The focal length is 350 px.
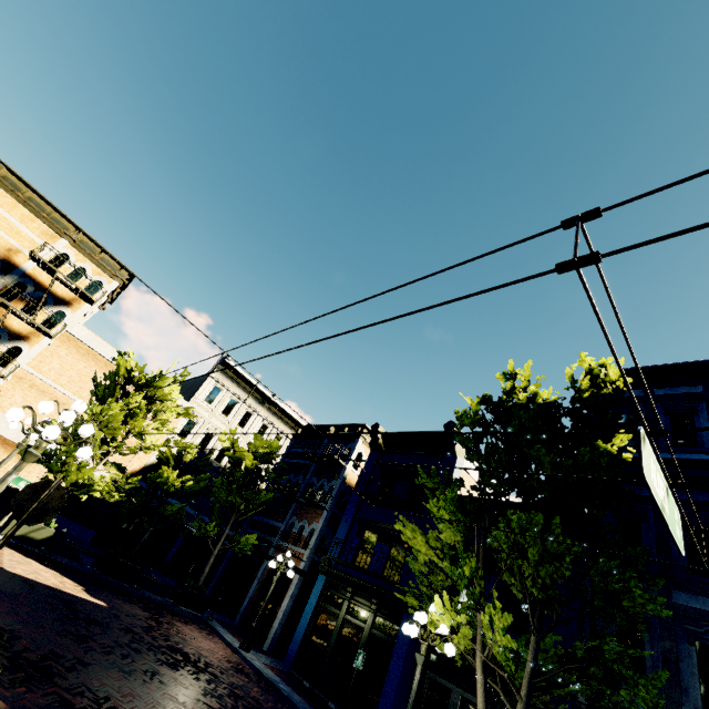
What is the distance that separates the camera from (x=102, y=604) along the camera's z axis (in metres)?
11.2

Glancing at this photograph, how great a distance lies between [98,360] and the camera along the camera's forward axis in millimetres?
21172

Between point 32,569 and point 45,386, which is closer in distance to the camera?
point 32,569

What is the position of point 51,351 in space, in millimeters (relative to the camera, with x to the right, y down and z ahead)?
(-16880, -154, 19750)

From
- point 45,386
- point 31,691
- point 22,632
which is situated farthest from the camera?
point 45,386

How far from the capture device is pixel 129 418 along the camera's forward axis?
15.3 meters

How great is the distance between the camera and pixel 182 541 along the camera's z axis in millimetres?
23516

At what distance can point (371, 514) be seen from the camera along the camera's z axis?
17406 mm

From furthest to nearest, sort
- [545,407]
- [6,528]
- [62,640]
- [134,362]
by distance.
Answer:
[134,362] > [6,528] > [545,407] > [62,640]

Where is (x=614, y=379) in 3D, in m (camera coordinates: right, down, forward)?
(7.13, 0.68, 9.73)

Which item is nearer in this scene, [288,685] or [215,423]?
[288,685]

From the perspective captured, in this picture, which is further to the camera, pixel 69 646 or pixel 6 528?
pixel 6 528

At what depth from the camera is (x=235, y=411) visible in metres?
27.6

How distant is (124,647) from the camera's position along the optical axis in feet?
29.1

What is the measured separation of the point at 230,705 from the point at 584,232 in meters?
12.3

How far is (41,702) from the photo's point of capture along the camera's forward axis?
536 centimetres

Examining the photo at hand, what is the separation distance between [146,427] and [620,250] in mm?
17953

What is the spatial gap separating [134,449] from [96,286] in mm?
9128

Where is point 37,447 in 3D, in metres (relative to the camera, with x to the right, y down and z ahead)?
(-5.61, 1.64, 6.27)

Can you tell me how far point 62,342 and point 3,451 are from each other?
20.0ft

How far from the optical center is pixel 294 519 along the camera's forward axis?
2091 centimetres

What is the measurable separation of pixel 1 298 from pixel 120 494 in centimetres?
1040

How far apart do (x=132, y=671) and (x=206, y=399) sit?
19.8m
